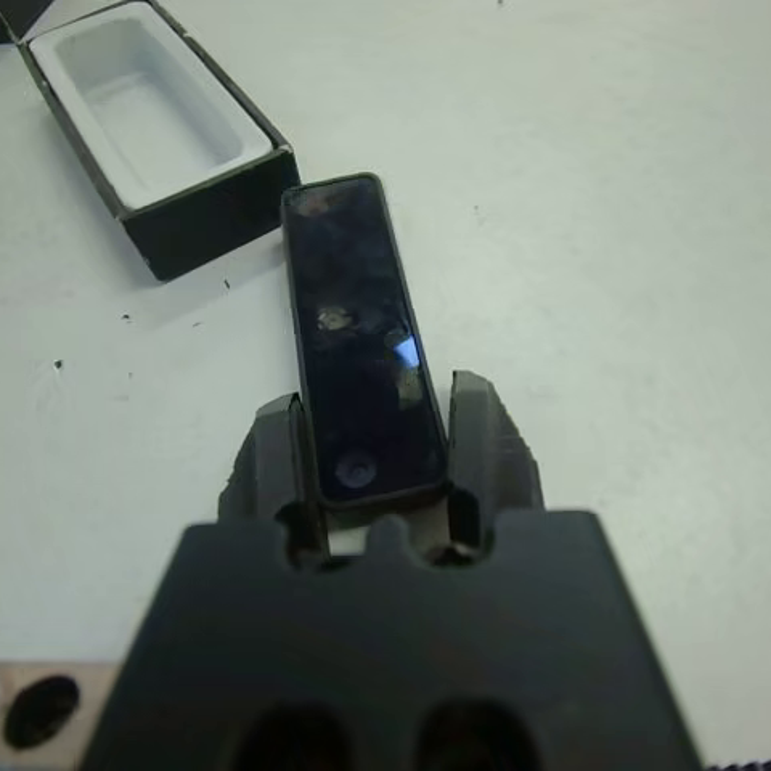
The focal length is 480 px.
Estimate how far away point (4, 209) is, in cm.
15.1
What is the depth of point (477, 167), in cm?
15.1
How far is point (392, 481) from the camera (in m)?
0.099
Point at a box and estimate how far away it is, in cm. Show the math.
Pixel: (232, 169)
Edge pixels: (87, 170), (235, 85)
Size in pixels = √((235 - 87)² + (170 - 85)²) = 171 px
Actual size ≈ 4.7 cm
Distance = focal length · actual size / size in pixels = 480 · 4.7 / 171 = 13.2 cm
